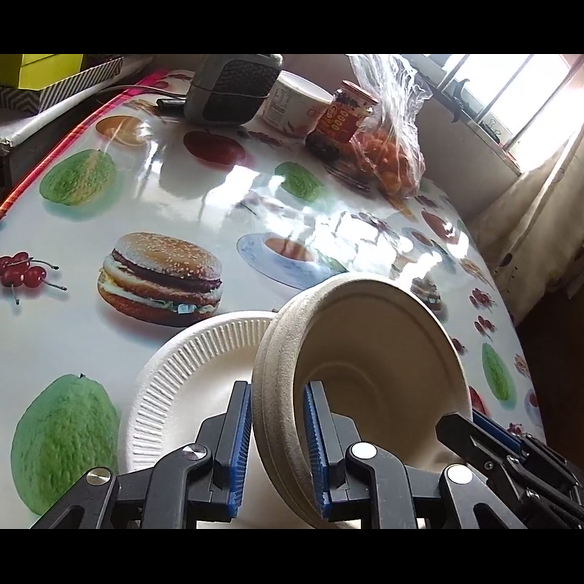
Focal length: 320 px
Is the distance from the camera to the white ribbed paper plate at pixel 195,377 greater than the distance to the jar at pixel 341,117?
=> No.
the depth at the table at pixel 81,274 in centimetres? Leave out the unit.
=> 19.0
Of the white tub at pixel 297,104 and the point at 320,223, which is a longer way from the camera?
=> white tub at pixel 297,104
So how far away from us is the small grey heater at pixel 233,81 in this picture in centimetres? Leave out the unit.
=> 33.4
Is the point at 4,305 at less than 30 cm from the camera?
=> Yes.
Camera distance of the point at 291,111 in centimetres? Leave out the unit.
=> 45.7
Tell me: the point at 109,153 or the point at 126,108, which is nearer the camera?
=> point at 109,153
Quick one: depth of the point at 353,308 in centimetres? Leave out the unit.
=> 16.9
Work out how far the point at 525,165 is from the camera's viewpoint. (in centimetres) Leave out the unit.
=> 74.7
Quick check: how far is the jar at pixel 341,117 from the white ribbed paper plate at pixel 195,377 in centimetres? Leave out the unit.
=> 43.2
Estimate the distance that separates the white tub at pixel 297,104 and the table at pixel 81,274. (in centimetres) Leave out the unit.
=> 41.6
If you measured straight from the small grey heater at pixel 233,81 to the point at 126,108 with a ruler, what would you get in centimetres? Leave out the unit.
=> 15.2
